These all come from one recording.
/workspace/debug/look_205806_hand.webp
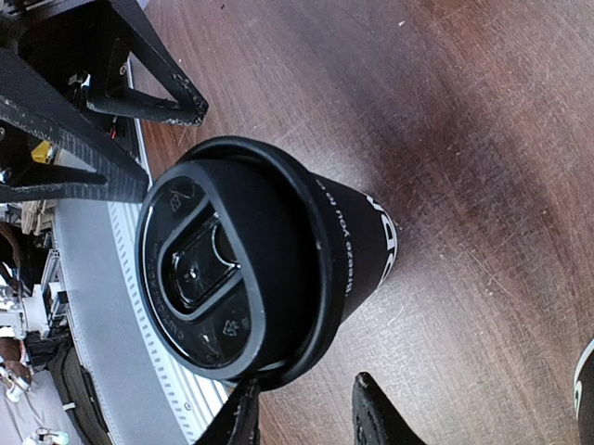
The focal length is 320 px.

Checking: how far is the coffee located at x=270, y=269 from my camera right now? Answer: About 0.076 meters.
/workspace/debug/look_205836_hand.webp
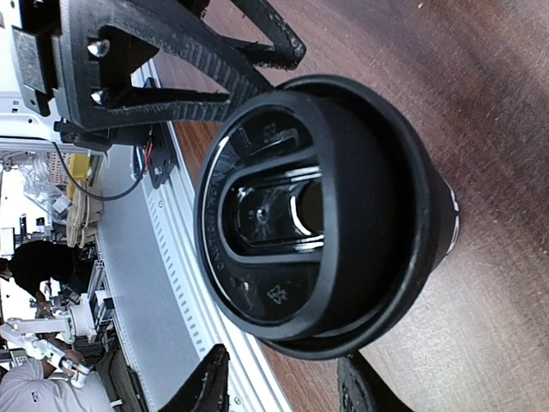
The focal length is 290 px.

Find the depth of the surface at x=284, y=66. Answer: I'd estimate 0.130 meters.
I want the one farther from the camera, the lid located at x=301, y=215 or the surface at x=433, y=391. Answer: The surface at x=433, y=391 is further away.
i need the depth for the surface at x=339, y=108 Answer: About 0.069 meters.
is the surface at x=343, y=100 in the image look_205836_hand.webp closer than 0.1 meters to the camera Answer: Yep
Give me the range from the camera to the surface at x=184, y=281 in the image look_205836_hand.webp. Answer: Looks like 0.353 meters.
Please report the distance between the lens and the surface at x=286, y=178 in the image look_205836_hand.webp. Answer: Estimated at 0.077 meters.
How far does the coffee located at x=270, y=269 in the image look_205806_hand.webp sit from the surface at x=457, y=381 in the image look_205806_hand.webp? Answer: The distance is about 0.152 meters.
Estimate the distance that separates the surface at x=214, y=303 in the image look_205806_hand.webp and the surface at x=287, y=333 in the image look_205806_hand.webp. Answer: Looks like 0.024 meters.
